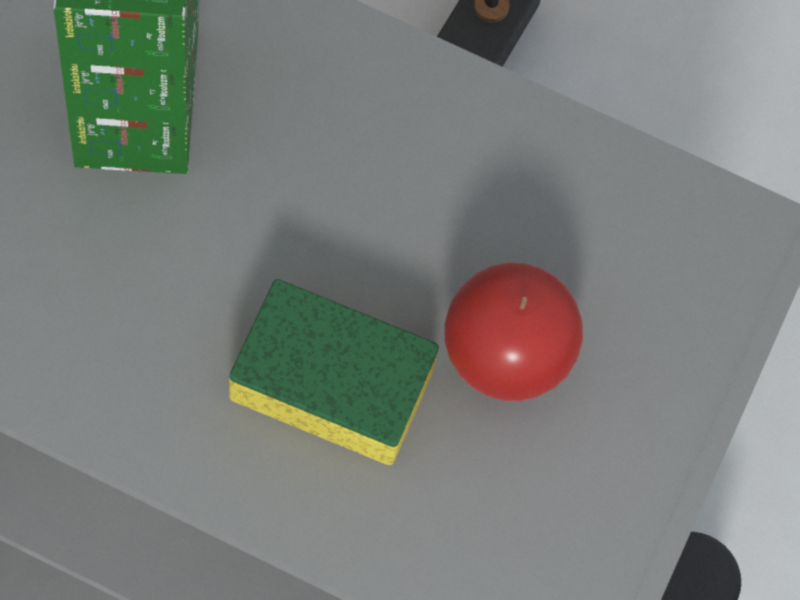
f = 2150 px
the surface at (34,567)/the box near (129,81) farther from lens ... The surface at (34,567)
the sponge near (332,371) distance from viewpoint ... 107.7 centimeters
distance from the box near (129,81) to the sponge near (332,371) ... 17.6 centimeters
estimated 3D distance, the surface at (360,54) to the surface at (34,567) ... 53.0 centimeters
